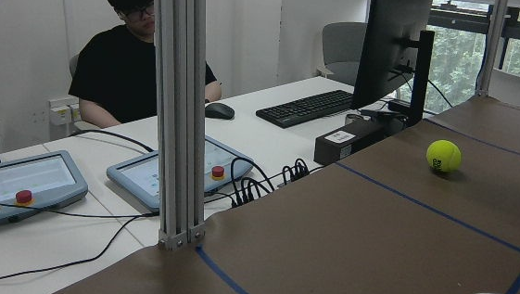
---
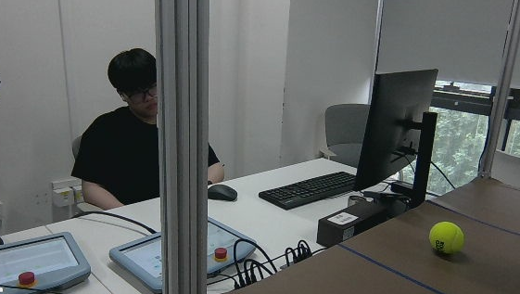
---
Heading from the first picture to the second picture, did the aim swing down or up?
Up.

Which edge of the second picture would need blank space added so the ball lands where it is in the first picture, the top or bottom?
Bottom.

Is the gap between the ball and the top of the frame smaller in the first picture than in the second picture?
Yes.

